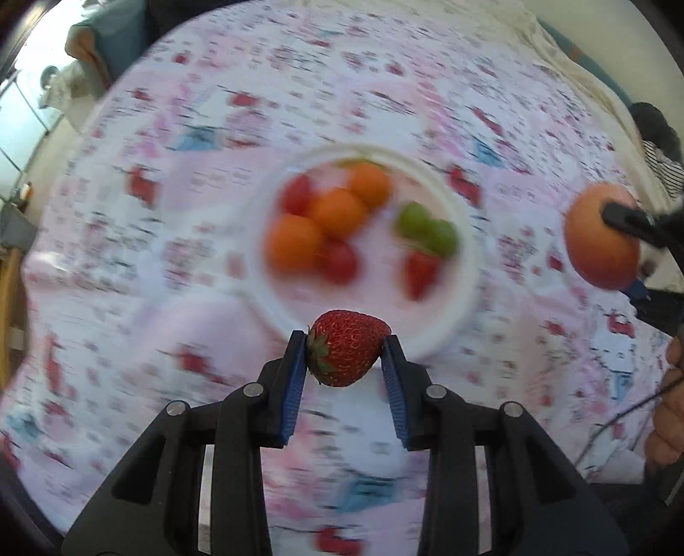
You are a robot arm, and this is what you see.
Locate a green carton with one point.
not in this picture
Pixel <292, 73> — depth in centimeters? Round it. Write numbers in words.
twenty-seven centimetres
Find the white plate and give the pixel.
<464, 295>
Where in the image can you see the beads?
not in the image
Is pixel <169, 161> more distant from the camera than 10 centimetres? Reply YES or NO.
YES
